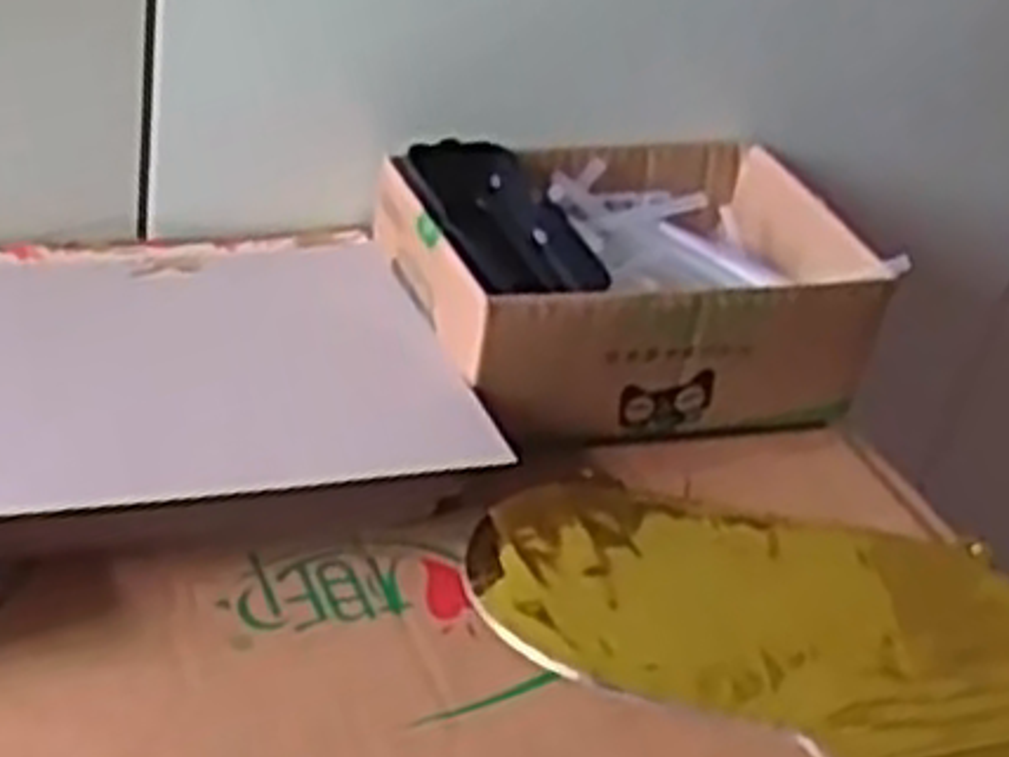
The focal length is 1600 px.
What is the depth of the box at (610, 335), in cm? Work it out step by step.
Edges: (408, 285), (906, 264)
Physical span ≈ 21.1 cm
Apparent span = √((906 - 408)² + (285 - 264)²) = 498 px
Depth = focal length · physical span / apparent span = 1600 · 21.1 / 498 = 67.8 cm
